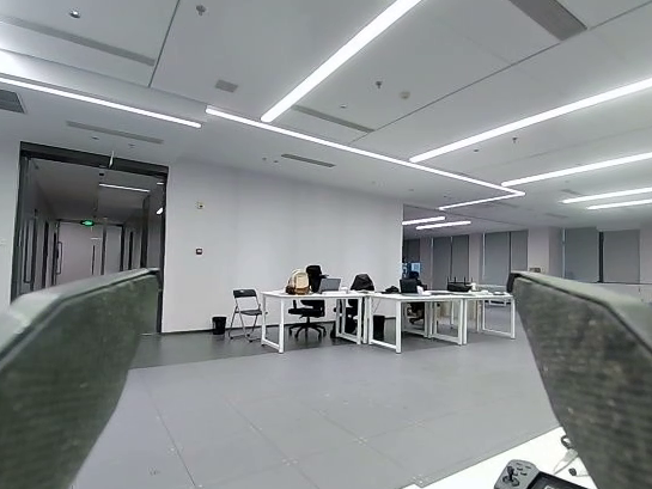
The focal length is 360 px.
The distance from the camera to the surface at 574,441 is 2.6 inches.
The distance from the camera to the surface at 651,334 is 2.1 inches.
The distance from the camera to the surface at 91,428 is 2.6 inches.
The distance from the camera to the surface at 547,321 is 2.9 inches.
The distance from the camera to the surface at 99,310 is 2.8 inches.
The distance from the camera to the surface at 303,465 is 69.0 inches.
